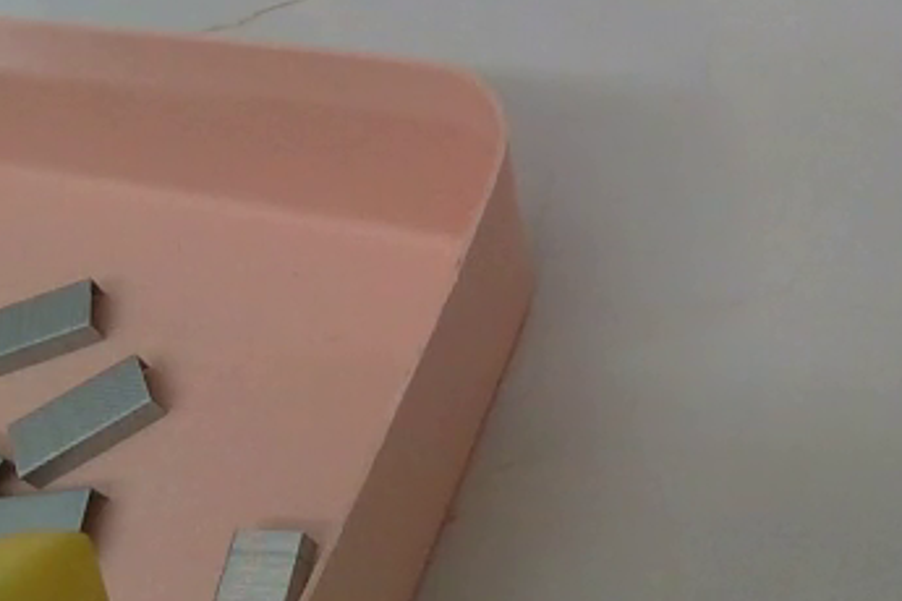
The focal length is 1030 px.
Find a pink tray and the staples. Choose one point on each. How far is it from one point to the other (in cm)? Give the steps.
Pink tray: at (451, 458), depth ≈ 16.9 cm
Staples: at (87, 419), depth ≈ 18.9 cm
Gap in the image plane ≈ 7.0 cm
Depth gap = 18.9 − 16.9 = 2.0 cm
Total distance = √(gap in the image plane² + depth gap²) = √(7.0² + 2.0²) = 7.3 cm
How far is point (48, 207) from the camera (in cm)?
23.4
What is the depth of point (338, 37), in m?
0.256
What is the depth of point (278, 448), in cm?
18.4
